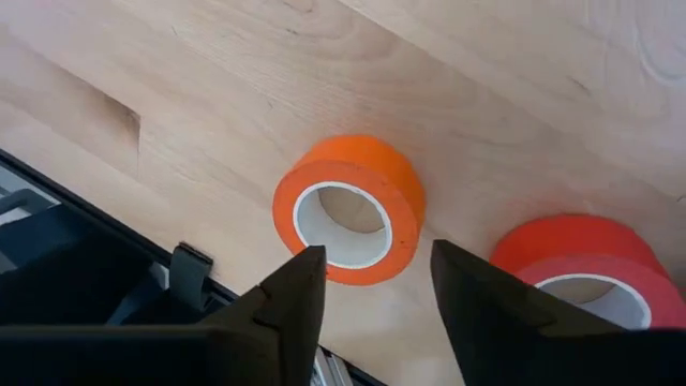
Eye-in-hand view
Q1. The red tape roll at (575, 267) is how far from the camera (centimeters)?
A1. ~11.6 cm.

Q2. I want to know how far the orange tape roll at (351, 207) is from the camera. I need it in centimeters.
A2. ~16.5 cm.

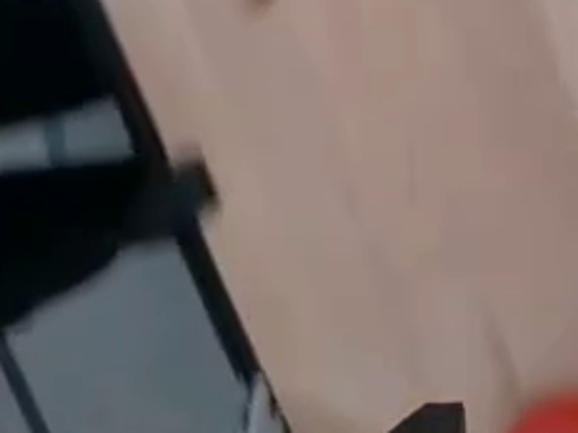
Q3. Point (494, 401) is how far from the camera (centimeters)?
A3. ~30.3 cm.

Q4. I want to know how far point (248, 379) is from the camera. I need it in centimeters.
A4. ~38.7 cm.

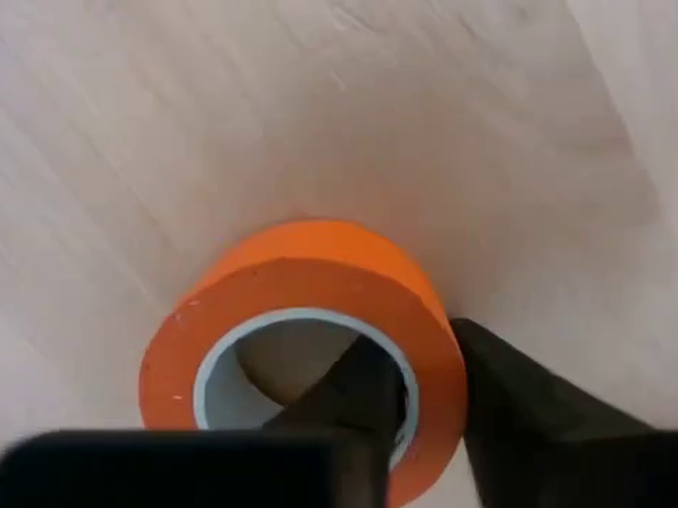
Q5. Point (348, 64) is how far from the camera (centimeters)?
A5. ~7.9 cm.

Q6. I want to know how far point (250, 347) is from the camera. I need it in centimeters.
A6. ~9.7 cm.

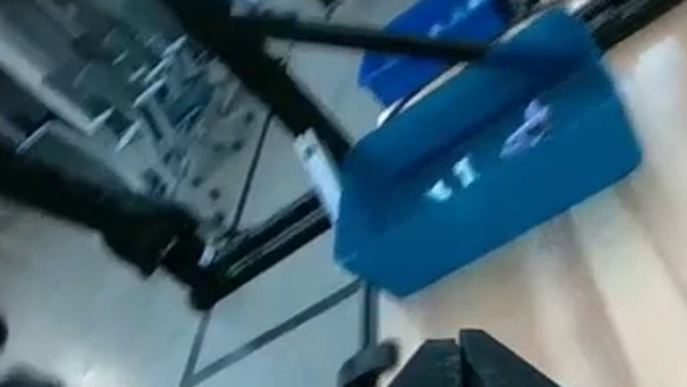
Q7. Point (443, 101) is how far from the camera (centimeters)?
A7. ~62.1 cm.

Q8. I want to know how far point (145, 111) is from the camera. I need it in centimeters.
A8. ~402.8 cm.

